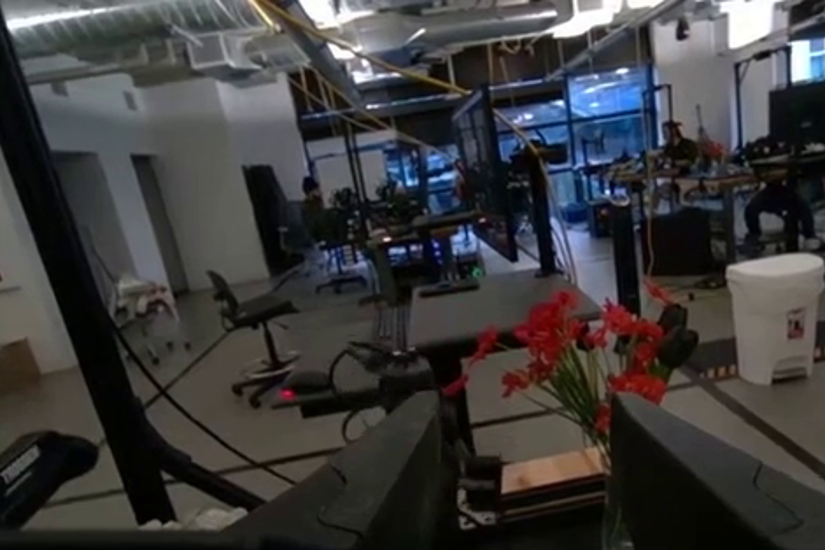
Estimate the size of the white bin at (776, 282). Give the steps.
Real size ≈ 64.1 cm
Opposite edges: (774, 257), (789, 377)
Size in the image = sqrt((789 - 774)^2 + (377 - 257)^2) = 121 px
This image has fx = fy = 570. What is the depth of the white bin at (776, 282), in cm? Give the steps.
Distance = focal length * real size / size in the image = 570 * 64.1 / 121 = 302.0 cm
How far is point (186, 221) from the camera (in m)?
6.029
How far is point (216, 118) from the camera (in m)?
5.815
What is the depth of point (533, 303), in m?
1.427
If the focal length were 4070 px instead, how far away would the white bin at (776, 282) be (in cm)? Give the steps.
Distance = focal length * real size / size in the image = 4070 * 64.1 / 121 = 2156.1 cm
